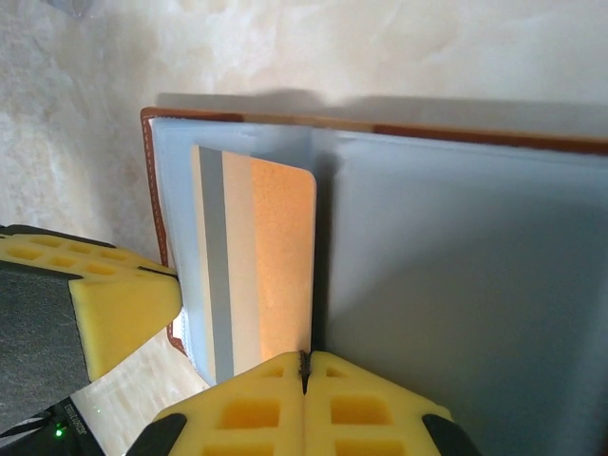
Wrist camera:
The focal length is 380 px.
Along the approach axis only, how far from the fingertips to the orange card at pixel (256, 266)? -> Still 0.016 meters.
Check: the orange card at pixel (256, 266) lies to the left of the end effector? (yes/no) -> yes
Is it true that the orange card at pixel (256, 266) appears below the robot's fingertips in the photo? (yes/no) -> No.
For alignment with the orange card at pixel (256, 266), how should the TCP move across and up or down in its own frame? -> The gripper should go 0.013 meters left and 0.022 meters up.
